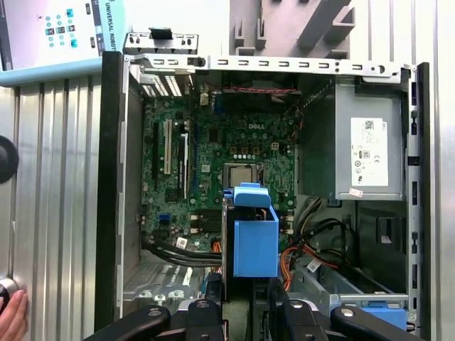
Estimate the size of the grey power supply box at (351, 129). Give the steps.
True size ≈ 13.6 cm
Endpoints: (351, 199), (352, 80)
Size in pixels = √((352 − 351)² + (199 − 80)²) = 119 px
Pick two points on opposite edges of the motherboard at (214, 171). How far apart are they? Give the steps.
True size ≈ 24.2 cm
Endpoints: (143, 170), (293, 174)
Size in pixels = √((293 − 143)² + (174 − 170)²) = 150 px
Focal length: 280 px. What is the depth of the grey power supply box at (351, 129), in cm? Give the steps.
Depth = focal length × true size / size in pixels = 280 × 13.6 / 119 = 32.0 cm
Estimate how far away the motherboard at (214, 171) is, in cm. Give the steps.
Depth = focal length × true size / size in pixels = 280 × 24.2 / 150 = 45.2 cm
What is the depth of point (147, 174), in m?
0.446
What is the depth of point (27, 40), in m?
0.439
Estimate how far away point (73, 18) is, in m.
0.440
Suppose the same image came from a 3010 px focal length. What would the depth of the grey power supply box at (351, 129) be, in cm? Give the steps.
Depth = focal length × true size / size in pixels = 3010 × 13.6 / 119 = 344.0 cm
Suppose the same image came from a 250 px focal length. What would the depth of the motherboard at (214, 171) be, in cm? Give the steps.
Depth = focal length × true size / size in pixels = 250 × 24.2 / 150 = 40.3 cm
